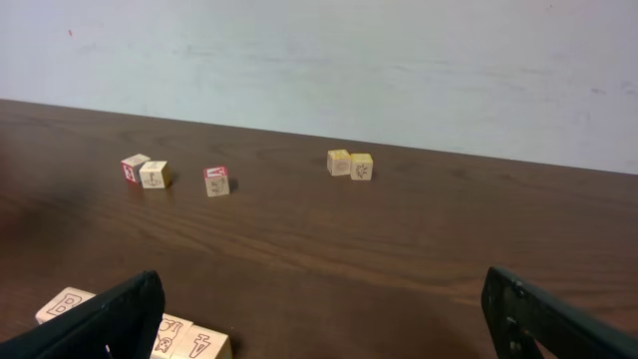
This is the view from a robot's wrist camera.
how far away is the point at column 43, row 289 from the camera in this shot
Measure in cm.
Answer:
29.9 cm.
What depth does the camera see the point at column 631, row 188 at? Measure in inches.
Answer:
18.9 in.
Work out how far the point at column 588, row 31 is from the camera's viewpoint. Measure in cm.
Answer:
44.4 cm.
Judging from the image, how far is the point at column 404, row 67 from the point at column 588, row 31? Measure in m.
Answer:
0.248 m.
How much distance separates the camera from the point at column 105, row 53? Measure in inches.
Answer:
25.8 in.
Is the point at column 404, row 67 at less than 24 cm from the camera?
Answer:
Nope.
